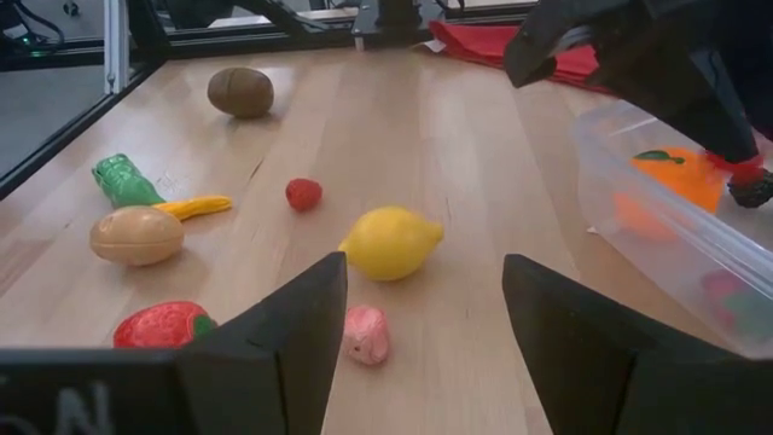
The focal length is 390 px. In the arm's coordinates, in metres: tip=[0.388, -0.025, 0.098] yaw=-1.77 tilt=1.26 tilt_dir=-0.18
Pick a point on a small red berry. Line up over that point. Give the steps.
Small red berry: pixel (304, 189)
Where the gripper would land: below the picture
Offset right in the picture: about -0.078 m
Offset up in the picture: about 0.169 m
Picture right, in the arm's axes = (cos(yaw), sin(yaw)) = (cos(-1.77), sin(-1.77)) = (-0.198, -0.980)
Picture up, in the arm's axes = (-sin(yaw), cos(yaw)) = (0.980, -0.198)
Move = offset right * picture right + offset up * picture up = -0.078 * (-0.198, -0.980) + 0.169 * (0.980, -0.198) = (0.181, 0.043) m
Goal = tip + move = (0.388, -0.025) + (0.181, 0.043) = (0.569, 0.018) m
Length of the move = sqrt(0.181^2 + 0.043^2) = 0.186 m
Lined up to begin with (within 0.02 m)? 0.186 >= 0.02, so no
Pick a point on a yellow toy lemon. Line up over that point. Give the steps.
Yellow toy lemon: pixel (393, 239)
Where the gripper would land: below the picture
Offset right in the picture: about -0.011 m
Offset up in the picture: about 0.091 m
Picture right, in the arm's axes = (cos(yaw), sin(yaw)) = (cos(-1.77), sin(-1.77)) = (-0.198, -0.980)
Picture up, in the arm's axes = (-sin(yaw), cos(yaw)) = (0.980, -0.198)
Move = offset right * picture right + offset up * picture up = -0.011 * (-0.198, -0.980) + 0.091 * (0.980, -0.198) = (0.091, -0.007) m
Goal = tip + move = (0.388, -0.025) + (0.091, -0.007) = (0.479, -0.032) m
Length of the move = sqrt(0.091^2 + (-0.007)^2) = 0.091 m
Lined up to begin with (within 0.02 m)? 0.091 >= 0.02, so no
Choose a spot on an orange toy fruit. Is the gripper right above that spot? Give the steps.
Orange toy fruit: pixel (678, 167)
Where the gripper would land: below the picture
Offset right in the picture: about 0.154 m
Offset up in the picture: about 0.117 m
Picture right, in the arm's axes = (cos(yaw), sin(yaw)) = (cos(-1.77), sin(-1.77)) = (-0.198, -0.980)
Picture up, in the arm's axes = (-sin(yaw), cos(yaw)) = (0.980, -0.198)
Move = offset right * picture right + offset up * picture up = 0.154 * (-0.198, -0.980) + 0.117 * (0.980, -0.198) = (0.084, -0.174) m
Goal = tip + move = (0.388, -0.025) + (0.084, -0.174) = (0.472, -0.199) m
Length of the move = sqrt(0.084^2 + (-0.174)^2) = 0.193 m
Lined up (within 0.02 m)? 0.193 >= 0.02, so no
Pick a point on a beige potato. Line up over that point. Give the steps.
Beige potato: pixel (135, 237)
Where the gripper would land: below the picture
Offset right in the picture: about -0.177 m
Offset up in the picture: about 0.112 m
Picture right, in the arm's axes = (cos(yaw), sin(yaw)) = (cos(-1.77), sin(-1.77)) = (-0.198, -0.980)
Picture up, in the arm's axes = (-sin(yaw), cos(yaw)) = (0.980, -0.198)
Move = offset right * picture right + offset up * picture up = -0.177 * (-0.198, -0.980) + 0.112 * (0.980, -0.198) = (0.145, 0.151) m
Goal = tip + move = (0.388, -0.025) + (0.145, 0.151) = (0.533, 0.126) m
Length of the move = sqrt(0.145^2 + 0.151^2) = 0.209 m
Lined up to begin with (within 0.02 m)? 0.209 >= 0.02, so no
